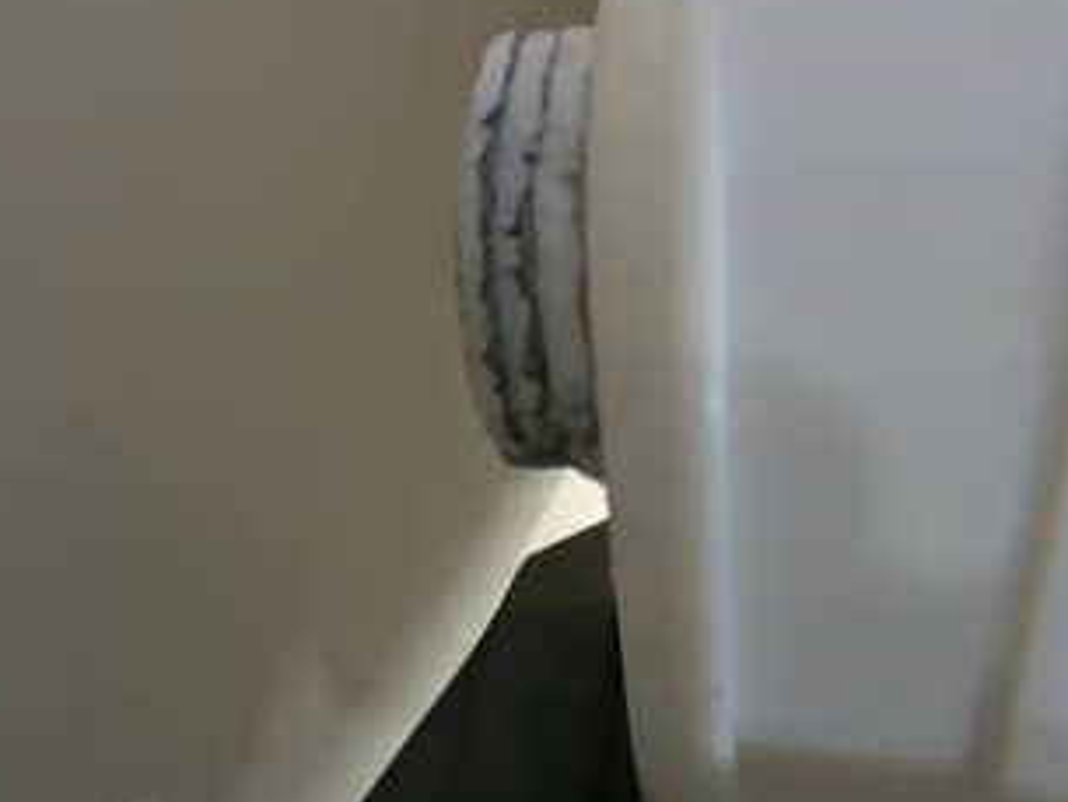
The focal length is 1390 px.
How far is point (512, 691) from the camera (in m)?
0.068
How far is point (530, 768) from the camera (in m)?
0.063
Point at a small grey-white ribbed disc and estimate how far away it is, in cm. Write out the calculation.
Pixel: (537, 246)
Opposite edges: (523, 34), (530, 468)
Apparent span = √((530 − 523)² + (468 − 34)²) = 434 px
Physical span ≈ 2.0 cm
Distance from the camera = focal length × physical span / apparent span = 1390 × 2.0 / 434 = 6.4 cm
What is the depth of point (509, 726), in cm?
6.6
